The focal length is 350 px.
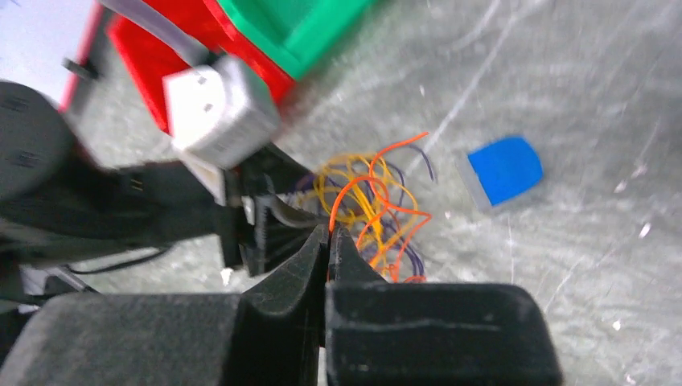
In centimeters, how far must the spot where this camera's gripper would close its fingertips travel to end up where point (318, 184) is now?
18.2

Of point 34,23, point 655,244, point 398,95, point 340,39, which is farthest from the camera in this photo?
point 34,23

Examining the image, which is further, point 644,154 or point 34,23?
point 34,23

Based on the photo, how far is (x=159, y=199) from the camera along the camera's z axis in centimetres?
21.3

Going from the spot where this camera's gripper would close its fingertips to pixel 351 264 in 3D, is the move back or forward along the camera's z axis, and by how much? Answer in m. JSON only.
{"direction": "back", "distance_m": 0.051}

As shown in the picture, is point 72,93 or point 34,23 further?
point 72,93

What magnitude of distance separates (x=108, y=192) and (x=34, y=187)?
57 mm

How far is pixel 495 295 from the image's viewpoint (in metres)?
0.03

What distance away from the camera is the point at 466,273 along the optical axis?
27.9cm

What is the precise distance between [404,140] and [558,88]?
4.78 inches

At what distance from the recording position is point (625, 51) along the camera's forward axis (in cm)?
23.9

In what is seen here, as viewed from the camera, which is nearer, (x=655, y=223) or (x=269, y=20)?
(x=655, y=223)

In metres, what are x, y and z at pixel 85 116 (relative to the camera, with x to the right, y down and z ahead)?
(-0.393, -0.113, 0.519)

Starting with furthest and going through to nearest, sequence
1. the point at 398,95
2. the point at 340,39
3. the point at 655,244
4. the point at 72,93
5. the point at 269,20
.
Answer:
1. the point at 72,93
2. the point at 269,20
3. the point at 340,39
4. the point at 398,95
5. the point at 655,244

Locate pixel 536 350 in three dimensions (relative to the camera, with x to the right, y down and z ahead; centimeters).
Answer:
(1.7, 1.4, 3.0)

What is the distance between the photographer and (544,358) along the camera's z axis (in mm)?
30

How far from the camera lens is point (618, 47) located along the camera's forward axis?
240 millimetres

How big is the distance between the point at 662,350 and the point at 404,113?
0.24 m

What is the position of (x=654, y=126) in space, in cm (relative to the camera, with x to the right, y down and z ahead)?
(20.5, -4.3, 23.0)

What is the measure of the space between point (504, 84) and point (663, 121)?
104 millimetres

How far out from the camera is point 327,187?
0.33m

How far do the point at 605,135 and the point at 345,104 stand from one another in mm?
207

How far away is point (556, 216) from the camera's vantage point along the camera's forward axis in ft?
0.83

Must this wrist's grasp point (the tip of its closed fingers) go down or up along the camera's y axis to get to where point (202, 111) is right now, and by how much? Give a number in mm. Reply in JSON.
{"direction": "up", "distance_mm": 56}

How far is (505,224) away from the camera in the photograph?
10.55 inches

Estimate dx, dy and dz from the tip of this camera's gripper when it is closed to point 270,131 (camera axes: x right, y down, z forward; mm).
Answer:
(-34, -49, 30)

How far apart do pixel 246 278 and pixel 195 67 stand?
25.5 centimetres
